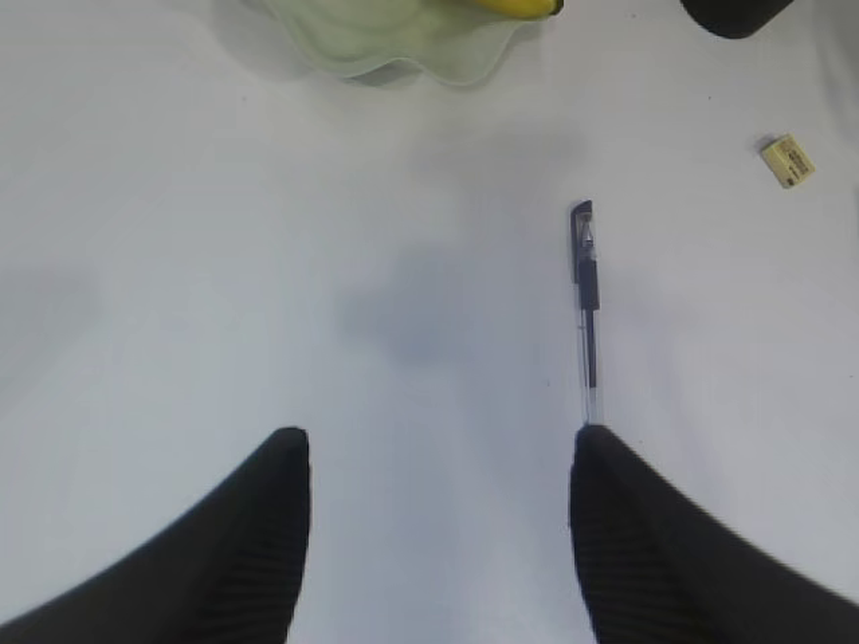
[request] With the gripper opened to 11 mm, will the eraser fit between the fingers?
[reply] nope
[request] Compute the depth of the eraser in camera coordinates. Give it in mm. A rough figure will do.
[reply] The eraser lies at roughly 452 mm from the camera.
